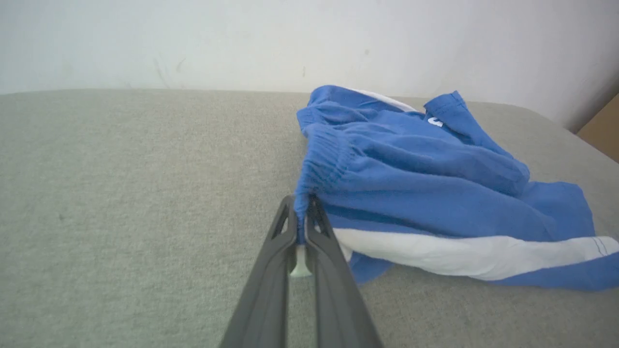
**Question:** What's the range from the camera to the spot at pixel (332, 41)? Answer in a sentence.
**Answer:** It's about 0.456 m away.

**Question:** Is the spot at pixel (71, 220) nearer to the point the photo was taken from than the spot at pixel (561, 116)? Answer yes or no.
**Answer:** yes

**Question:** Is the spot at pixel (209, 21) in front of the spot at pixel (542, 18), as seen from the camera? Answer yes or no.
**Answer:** yes

